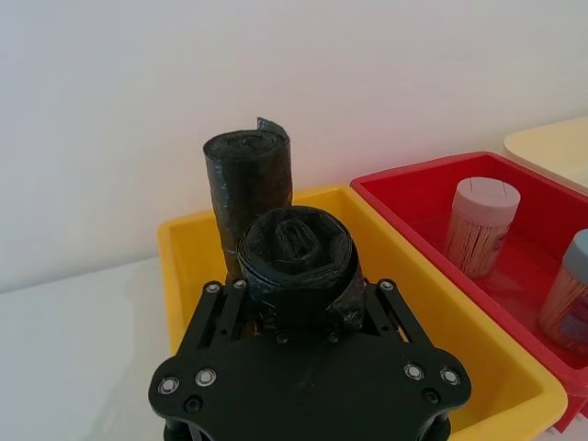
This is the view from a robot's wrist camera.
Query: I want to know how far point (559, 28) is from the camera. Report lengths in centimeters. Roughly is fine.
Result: The depth of point (559, 28) is 43 cm.
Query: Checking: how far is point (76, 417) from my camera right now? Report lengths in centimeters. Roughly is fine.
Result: Seen from the camera, point (76, 417) lies at a depth of 25 cm.
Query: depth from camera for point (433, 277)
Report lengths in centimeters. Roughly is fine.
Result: Point (433, 277) sits 24 cm from the camera.
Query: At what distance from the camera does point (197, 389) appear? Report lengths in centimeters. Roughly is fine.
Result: Point (197, 389) sits 10 cm from the camera.
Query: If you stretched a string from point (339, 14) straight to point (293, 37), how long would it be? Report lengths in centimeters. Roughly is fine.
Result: As the crow flies, point (339, 14) to point (293, 37) is 5 cm.
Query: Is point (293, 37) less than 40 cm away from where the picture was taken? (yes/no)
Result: Yes
